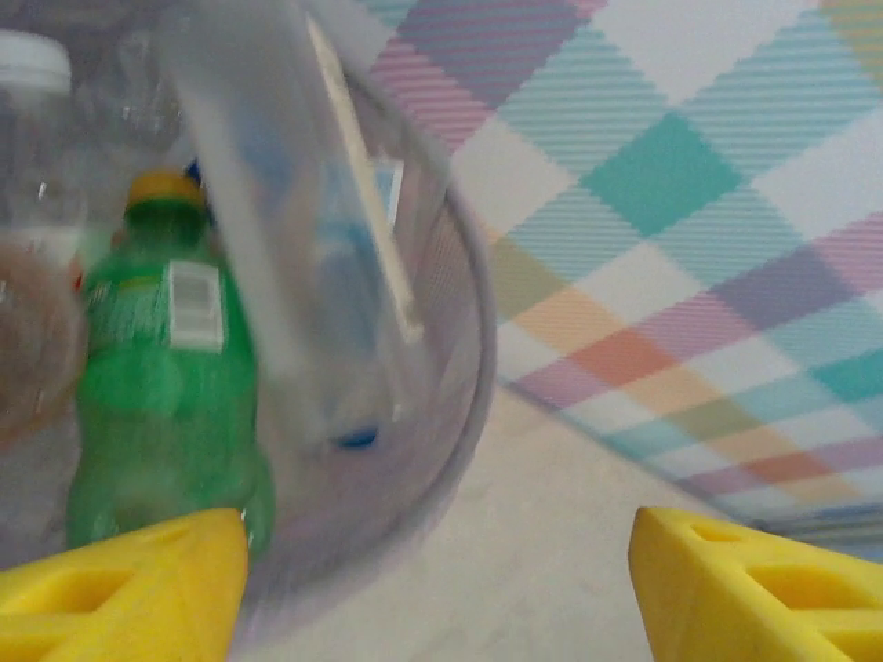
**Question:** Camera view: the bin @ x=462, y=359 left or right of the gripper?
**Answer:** right

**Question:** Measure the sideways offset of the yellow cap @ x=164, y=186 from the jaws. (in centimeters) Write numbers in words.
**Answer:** left by eleven centimetres

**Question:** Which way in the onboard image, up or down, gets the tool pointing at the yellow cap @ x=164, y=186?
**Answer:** up

